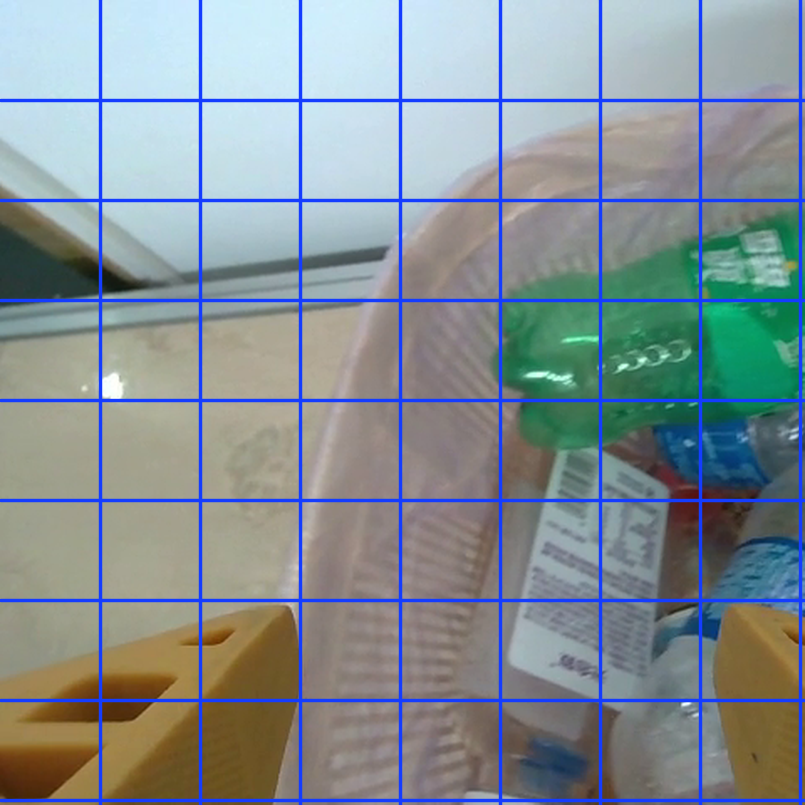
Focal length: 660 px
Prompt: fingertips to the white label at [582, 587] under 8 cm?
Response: No.

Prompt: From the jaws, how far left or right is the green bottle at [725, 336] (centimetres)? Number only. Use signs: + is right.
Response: 6.3

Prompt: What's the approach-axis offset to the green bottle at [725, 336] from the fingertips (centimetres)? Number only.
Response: 11.2

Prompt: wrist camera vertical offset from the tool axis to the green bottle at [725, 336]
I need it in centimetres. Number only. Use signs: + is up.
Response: 0.2

